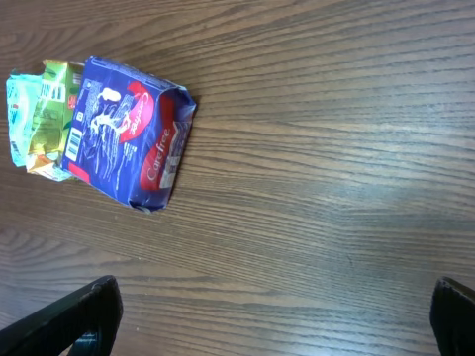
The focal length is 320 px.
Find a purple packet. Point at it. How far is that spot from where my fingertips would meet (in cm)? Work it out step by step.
Where the fingertips would meet: at (273, 294), depth ≈ 9.5 cm
Purple packet: at (133, 115), depth ≈ 30.1 cm
Forward = object depth − fingertip depth = 30.1 − 9.5 = 20.6 cm
Right of the fingertips ≈ -13.2 cm
Down from the fingertips ≈ -9.2 cm
Distance = √(forward² + right² + down²) = √(20.6² + (-13.2)² + (-9.2)²) = 26.1 cm
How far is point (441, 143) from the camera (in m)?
0.26
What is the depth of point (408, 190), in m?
0.27
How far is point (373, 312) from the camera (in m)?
0.28
